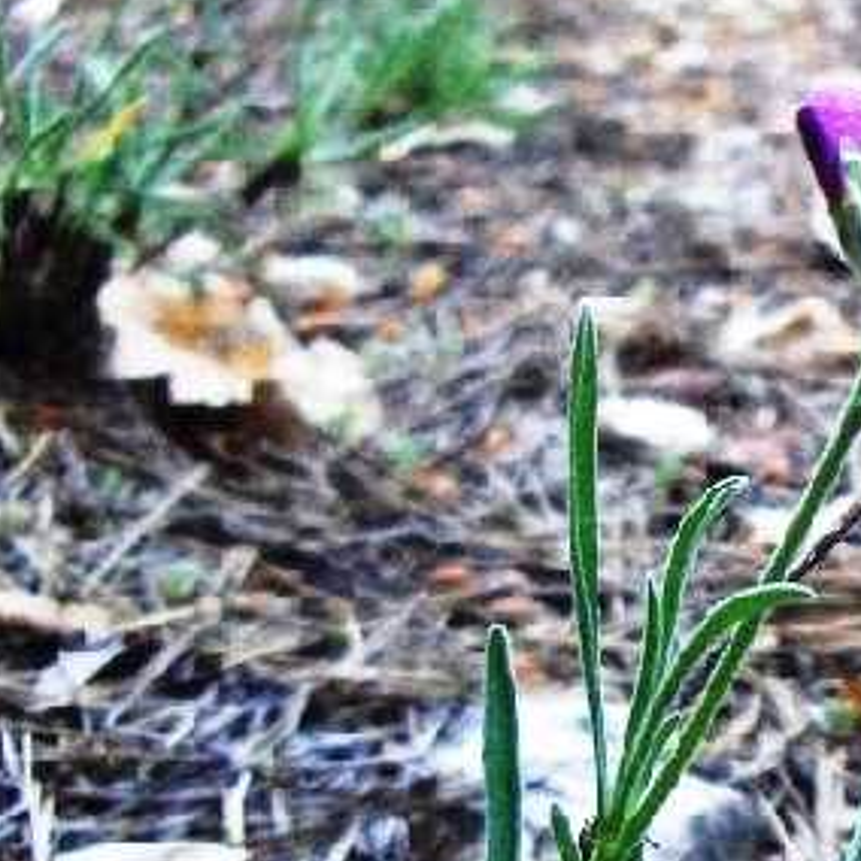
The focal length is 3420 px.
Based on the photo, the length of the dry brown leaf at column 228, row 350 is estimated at 5cm.
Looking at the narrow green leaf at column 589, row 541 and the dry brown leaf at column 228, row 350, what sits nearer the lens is the narrow green leaf.
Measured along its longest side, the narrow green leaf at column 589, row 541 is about 4cm.
